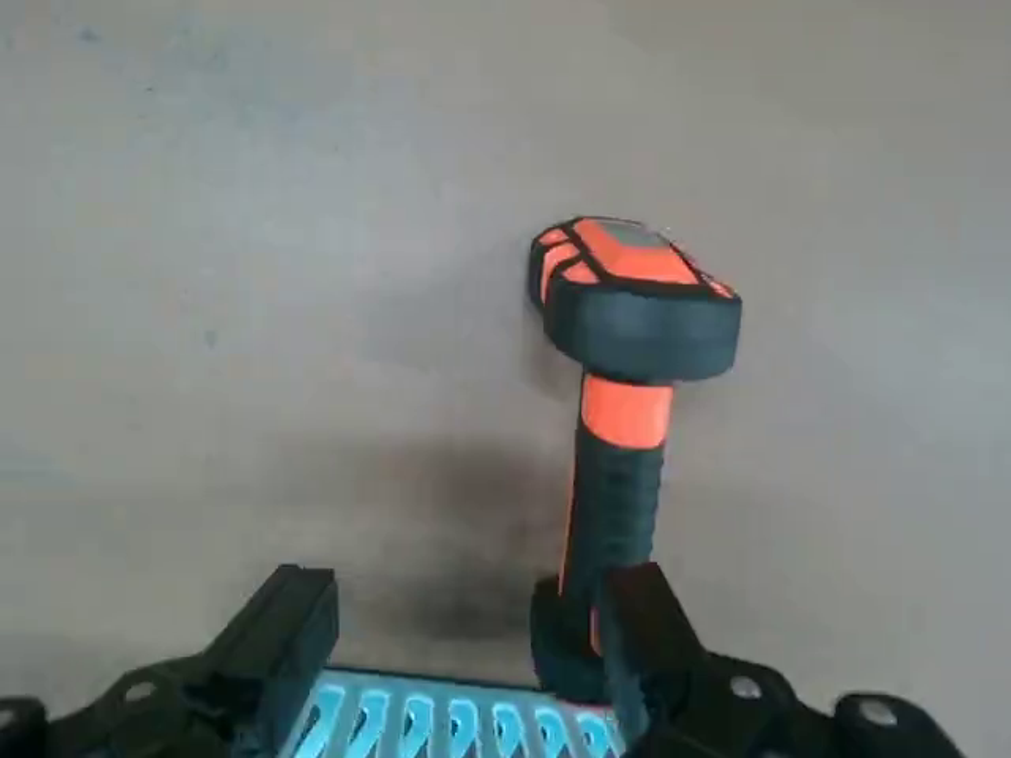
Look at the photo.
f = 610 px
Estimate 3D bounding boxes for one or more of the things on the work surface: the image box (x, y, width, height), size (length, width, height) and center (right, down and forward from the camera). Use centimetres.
1. orange black barcode scanner: [528, 216, 214, 488], [18.1, 6.0, 9.4], [4.1, 2.6, 24.3] cm

